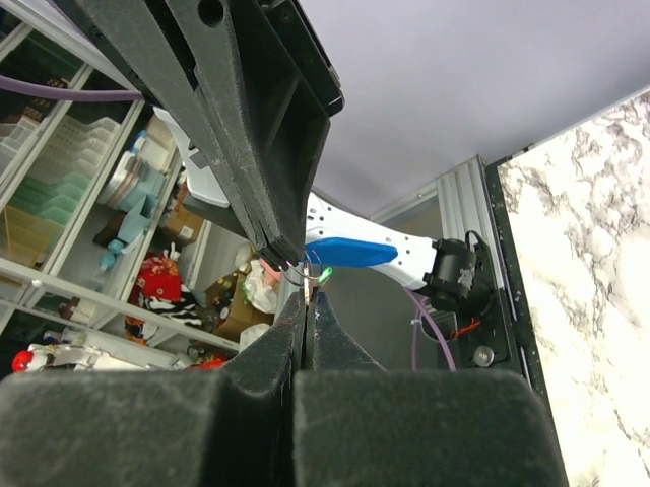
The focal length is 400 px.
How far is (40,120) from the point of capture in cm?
198.3

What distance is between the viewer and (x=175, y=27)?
0.433ft

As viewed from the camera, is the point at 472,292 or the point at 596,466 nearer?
the point at 596,466

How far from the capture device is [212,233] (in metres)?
2.681

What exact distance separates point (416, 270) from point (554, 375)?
216 mm

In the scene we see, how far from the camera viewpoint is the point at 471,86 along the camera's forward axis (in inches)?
25.18

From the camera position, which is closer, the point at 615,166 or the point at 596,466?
the point at 596,466

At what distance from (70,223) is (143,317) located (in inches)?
21.48

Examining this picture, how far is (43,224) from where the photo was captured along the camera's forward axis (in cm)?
177.3

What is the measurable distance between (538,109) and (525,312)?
348 millimetres

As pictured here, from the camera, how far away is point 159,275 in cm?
199.8

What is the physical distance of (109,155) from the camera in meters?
2.114

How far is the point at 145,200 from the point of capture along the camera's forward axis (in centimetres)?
215.3

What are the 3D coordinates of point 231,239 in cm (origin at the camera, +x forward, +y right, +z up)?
(277.4, -67.2, 4.0)

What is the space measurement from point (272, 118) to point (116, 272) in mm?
2232

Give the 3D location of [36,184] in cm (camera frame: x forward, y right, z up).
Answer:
(189.6, -140.4, 29.6)

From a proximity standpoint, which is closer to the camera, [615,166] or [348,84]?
[615,166]

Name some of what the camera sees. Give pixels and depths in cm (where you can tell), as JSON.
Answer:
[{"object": "thin wire keyring", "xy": [289, 272]}, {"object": "bright-blue oblong keys", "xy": [350, 252], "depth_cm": 50.6}]
